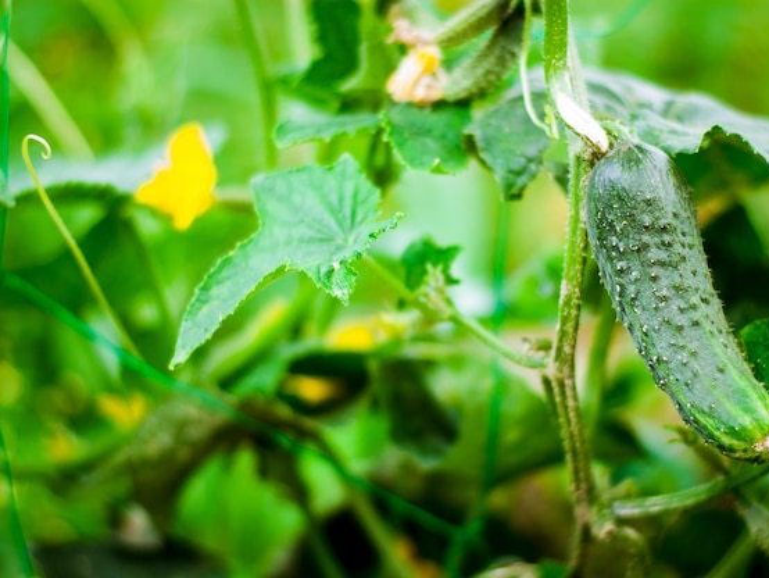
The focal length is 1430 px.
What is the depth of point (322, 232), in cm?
46.0
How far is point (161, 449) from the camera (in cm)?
60.1
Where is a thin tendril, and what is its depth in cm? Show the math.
Position in the image: (71, 238)
Edge pixels: (24, 138), (135, 354)
Size in the image = sqrt((135 - 24)**2 + (354 - 138)**2) = 243 px
Real size ~ 9.3 cm
Distance = focal length * real size / size in the image = 1430 * 9.3 / 243 = 54.7 cm
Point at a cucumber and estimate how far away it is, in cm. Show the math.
Position in the image: (678, 304)
Edge pixels: (608, 154), (753, 460)
Size in the image = sqrt((753 - 608)**2 + (460 - 154)**2) = 339 px
Real size ~ 9.8 cm
Distance = focal length * real size / size in the image = 1430 * 9.8 / 339 = 41.3 cm
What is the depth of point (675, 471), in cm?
65.5
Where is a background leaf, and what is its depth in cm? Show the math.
Position in the image: (289, 243)
Edge pixels: (172, 357), (367, 182)
Size in the image = sqrt((367 - 172)**2 + (357 - 182)**2) = 262 px
Real size ~ 8.4 cm
Distance = focal length * real size / size in the image = 1430 * 8.4 / 262 = 45.8 cm
